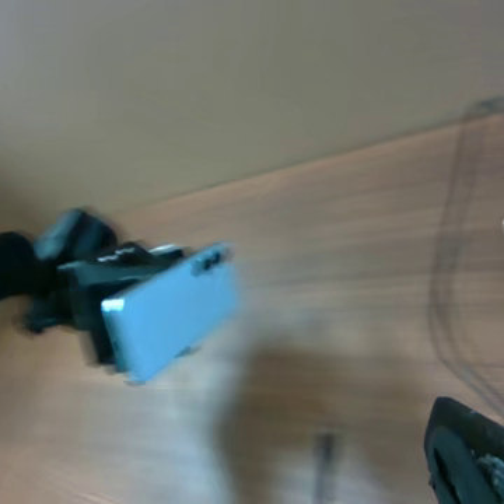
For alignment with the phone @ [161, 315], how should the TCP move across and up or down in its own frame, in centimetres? left by 3.7, down by 11.8
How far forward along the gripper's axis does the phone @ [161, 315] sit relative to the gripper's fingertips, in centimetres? 22.3
